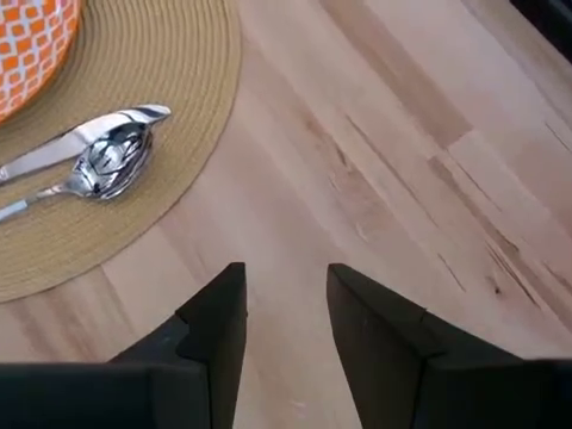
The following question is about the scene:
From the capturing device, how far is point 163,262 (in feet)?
0.784

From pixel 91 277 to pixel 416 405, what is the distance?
0.723 feet

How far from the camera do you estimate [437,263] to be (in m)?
0.259

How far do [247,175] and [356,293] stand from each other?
0.601 ft

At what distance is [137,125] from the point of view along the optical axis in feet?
0.785

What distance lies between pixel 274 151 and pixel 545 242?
19.0 centimetres

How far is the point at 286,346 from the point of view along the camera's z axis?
0.237m

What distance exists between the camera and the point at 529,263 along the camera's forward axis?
0.266 m

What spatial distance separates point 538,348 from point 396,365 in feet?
0.782

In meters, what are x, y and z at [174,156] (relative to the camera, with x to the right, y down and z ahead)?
(-0.075, -0.039, 0.255)

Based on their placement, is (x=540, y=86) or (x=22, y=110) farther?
(x=540, y=86)

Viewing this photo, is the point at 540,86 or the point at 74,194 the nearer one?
the point at 74,194

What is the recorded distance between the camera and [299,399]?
0.758 feet

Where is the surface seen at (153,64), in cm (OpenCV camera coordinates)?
(-9.5, -10.6, 26.8)

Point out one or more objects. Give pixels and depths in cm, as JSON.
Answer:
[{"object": "spoon", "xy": [101, 157], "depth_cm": 22.9}, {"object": "knife", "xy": [17, 161], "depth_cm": 23.8}]

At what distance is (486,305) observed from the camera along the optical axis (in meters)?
0.257

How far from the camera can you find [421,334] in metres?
0.068
